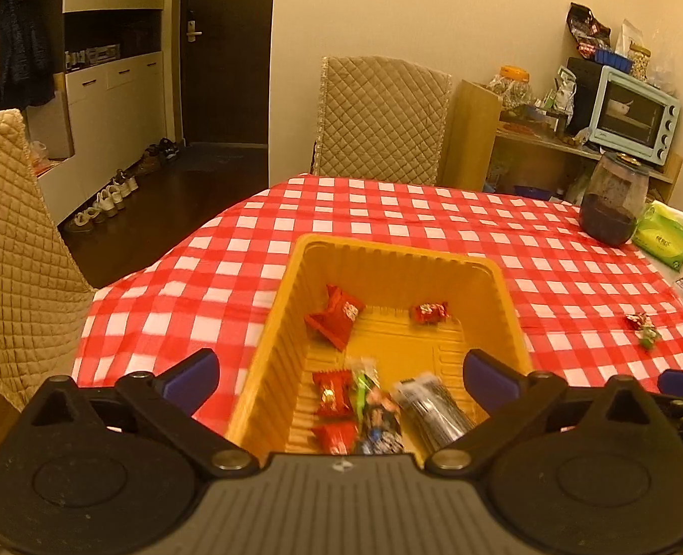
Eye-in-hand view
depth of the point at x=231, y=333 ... 35.1 cm.
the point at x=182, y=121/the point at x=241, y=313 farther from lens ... The point at x=182, y=121.
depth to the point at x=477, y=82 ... 123.8 cm.
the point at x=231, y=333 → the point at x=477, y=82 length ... 135.4 cm.
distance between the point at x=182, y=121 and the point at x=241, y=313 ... 309.2 cm.
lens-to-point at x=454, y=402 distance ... 28.9 cm.
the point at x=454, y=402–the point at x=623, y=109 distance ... 137.8 cm.
